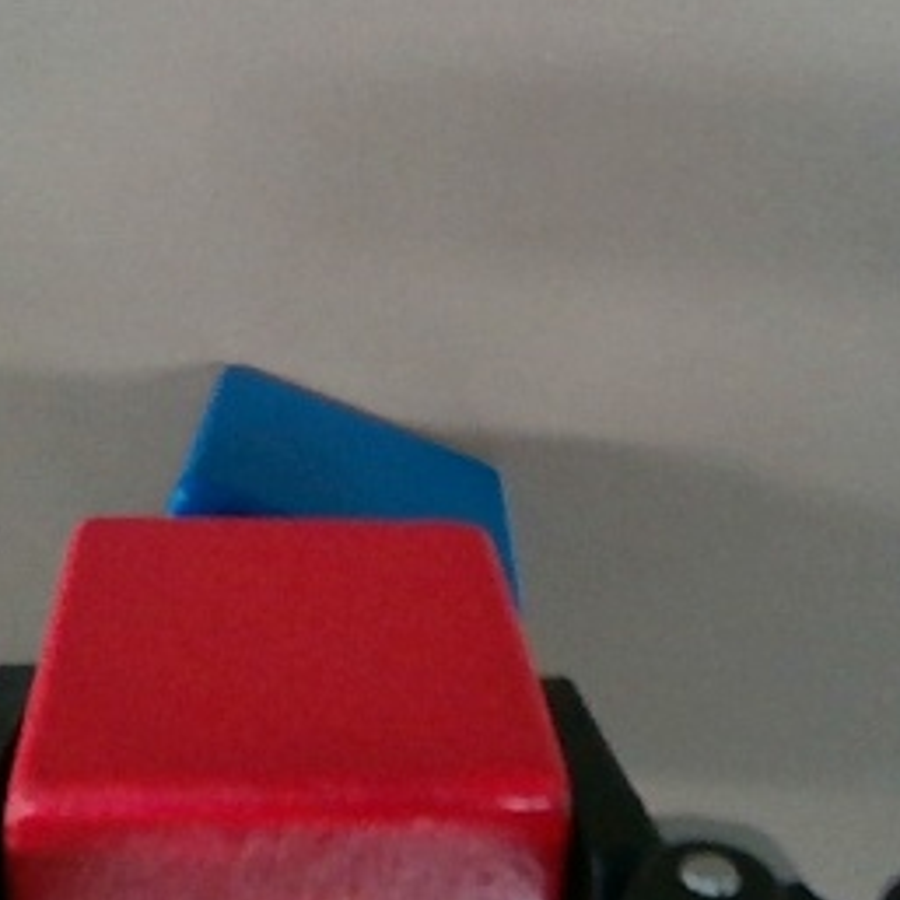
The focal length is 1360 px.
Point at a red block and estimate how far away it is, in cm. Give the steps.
Position in the image: (288, 803)
Opposite edges: (8, 801), (565, 801)
Apparent span = 565 - 8 = 557 px
Actual span ≈ 4.9 cm
Distance = focal length · actual span / apparent span = 1360 · 4.9 / 557 = 12.0 cm
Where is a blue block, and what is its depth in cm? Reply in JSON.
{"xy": [281, 453], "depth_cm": 21.1}
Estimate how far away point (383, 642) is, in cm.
14.1
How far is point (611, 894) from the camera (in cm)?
11.4
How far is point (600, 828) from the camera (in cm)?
12.2
